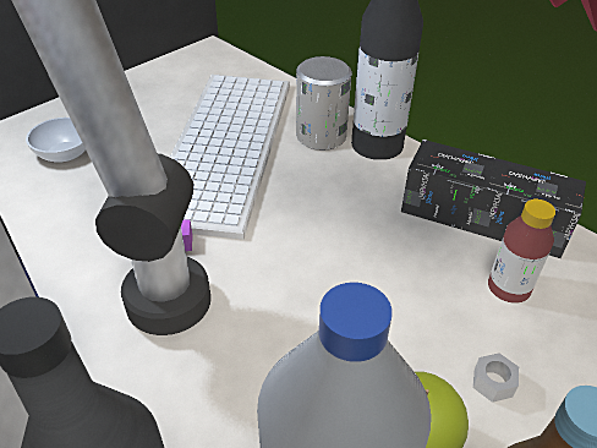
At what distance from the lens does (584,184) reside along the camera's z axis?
2.249ft

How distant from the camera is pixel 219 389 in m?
0.565

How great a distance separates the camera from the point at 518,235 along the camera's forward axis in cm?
59.5

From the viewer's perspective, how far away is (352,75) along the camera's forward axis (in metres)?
2.642

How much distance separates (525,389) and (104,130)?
45.0 cm

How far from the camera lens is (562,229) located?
66.9 cm

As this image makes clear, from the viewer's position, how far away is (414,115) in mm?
2410

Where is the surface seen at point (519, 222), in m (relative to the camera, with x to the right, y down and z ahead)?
(0.225, -0.002, 0.597)

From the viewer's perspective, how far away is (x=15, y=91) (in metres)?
0.889

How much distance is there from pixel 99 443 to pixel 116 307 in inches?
14.16

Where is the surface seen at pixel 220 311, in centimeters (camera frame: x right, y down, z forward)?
(-8.3, 9.4, 63.5)

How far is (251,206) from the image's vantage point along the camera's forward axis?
2.434 feet

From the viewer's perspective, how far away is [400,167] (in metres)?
0.824

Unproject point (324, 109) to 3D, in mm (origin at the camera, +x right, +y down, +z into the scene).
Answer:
(36, -154, 800)

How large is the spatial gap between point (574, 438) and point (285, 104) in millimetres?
726
